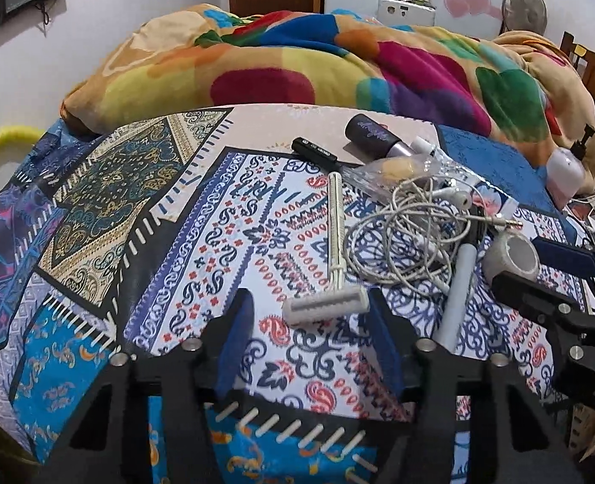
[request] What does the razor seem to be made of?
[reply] The razor seems to be made mostly of plastic.
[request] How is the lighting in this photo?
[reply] The scene is evenly lit and bright enough to see the items on the bed clearly.
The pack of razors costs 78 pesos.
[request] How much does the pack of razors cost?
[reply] The pack of razors costs 78 pesos.
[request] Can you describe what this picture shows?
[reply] A white razor, a coiled pale cable and several small items lie on a patterned bedspread, with a colourful blanket heaped behind them and dark gripper fingers in the foreground.
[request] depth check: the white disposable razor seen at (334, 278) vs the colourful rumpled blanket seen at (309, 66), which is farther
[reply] colourful rumpled blanket
